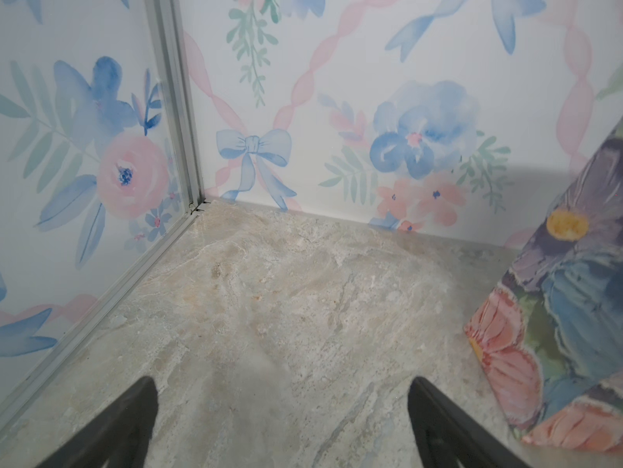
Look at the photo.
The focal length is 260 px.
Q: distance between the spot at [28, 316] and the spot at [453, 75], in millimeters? roughly 593 mm
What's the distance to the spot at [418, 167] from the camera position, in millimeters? roughly 456 mm
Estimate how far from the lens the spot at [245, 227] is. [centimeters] roughly 43.5 cm
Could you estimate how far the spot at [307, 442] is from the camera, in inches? roughly 8.4 in
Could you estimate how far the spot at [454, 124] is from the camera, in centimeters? roughly 41.9 cm
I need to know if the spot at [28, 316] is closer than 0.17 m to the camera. nope
